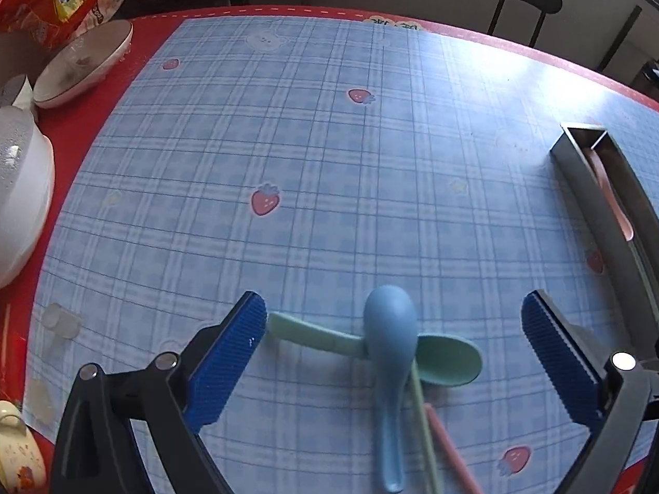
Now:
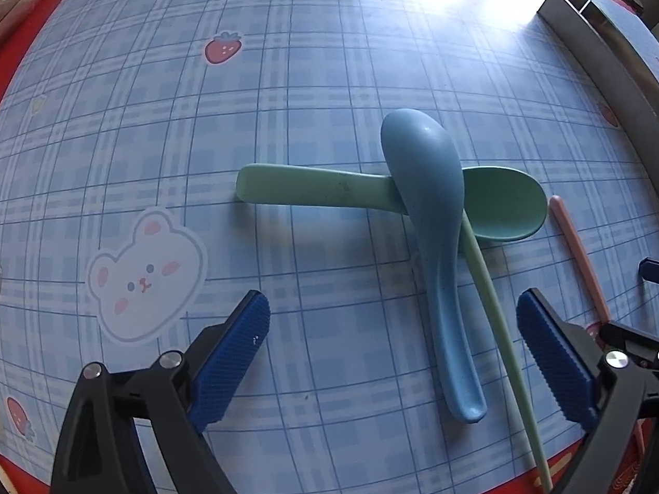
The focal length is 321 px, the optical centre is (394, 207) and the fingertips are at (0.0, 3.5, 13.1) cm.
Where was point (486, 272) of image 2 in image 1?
[422, 405]
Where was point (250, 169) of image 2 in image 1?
[276, 316]
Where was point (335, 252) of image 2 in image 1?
[326, 374]
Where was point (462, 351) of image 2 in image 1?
[395, 450]
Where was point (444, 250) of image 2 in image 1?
[392, 389]
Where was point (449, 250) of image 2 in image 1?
[396, 389]
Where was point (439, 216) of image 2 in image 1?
[391, 368]
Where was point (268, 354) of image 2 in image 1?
[272, 423]
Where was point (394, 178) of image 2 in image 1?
[366, 340]
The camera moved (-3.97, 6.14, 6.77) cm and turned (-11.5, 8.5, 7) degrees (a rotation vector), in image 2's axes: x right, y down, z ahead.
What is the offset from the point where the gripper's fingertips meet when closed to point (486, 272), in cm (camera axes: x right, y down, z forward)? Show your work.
Same point in image 1: (422, 405)
Lens distortion: large, but it has little effect on this depth
Without the rotation = (422, 405) rotated by (11.5, -8.5, -7) degrees = (392, 323)
Disparity in x = 392 − 486 = -94 px
Pixels from centre = 392 − 394 = -2 px
Depth = (focal length × move right − pixels from centre × move ahead) / disparity = (321 × (-3.97) − (-2) × 6.77) / (-94) = (-1274.37 − (-13.54)) / (-94) = -1260.83 / (-94) = 13.4 cm
Right of the camera ≈ 4.0 cm
Down from the camera ≈ 2.9 cm
From the fingertips = (right, down, depth) − fingertips = (4.0, 2.9, 13.4) − (0.0, 3.5, 13.1) = (4.0, -0.6, 0.3) cm
Between the fingers? maybe
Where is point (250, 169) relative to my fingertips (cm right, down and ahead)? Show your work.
Same point in image 1: (276, 316)
Lens distortion: too large to triangulate
Depth by eye ≈ 12.7 cm
Right of the camera ≈ -6.2 cm
Down from the camera ≈ -1.6 cm
From the fingertips = (right, down, depth) − fingertips = (-6.2, -1.6, 12.7) − (0.0, 3.5, 13.1) = (-6.2, -5.1, -0.4) cm
Between the fingers? no
